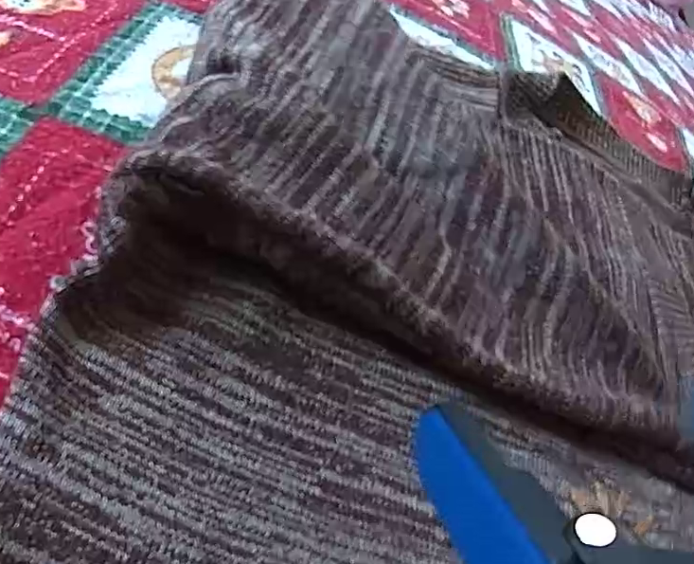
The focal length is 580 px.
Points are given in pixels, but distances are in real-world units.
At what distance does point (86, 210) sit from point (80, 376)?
0.174 ft

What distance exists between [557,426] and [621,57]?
502 millimetres

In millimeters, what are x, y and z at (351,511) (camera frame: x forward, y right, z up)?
(122, 3, -50)

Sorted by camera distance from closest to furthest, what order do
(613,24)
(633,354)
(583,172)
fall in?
1. (633,354)
2. (583,172)
3. (613,24)

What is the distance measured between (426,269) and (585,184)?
119mm

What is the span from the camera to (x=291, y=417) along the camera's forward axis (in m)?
0.13

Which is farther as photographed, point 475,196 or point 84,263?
point 475,196

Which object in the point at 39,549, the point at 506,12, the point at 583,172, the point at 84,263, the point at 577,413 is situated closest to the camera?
the point at 39,549

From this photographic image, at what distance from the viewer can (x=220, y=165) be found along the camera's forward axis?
0.14 metres

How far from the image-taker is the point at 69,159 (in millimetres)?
151

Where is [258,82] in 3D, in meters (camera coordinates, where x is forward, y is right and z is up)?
(0.174, -0.026, 0.062)

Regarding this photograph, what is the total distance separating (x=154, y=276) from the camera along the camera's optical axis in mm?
132

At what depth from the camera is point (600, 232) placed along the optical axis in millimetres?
239

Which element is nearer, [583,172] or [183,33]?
[183,33]

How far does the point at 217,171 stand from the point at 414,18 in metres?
0.22

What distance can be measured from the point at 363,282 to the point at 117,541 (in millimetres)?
88

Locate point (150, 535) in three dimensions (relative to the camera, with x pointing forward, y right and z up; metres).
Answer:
(0.099, -0.035, -0.049)

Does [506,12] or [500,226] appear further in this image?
[506,12]

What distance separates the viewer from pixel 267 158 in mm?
155

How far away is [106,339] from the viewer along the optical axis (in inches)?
4.68

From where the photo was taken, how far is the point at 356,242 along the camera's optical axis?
0.16m

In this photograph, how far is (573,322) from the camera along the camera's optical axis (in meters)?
0.20

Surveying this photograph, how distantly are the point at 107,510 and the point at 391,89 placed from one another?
0.18 meters
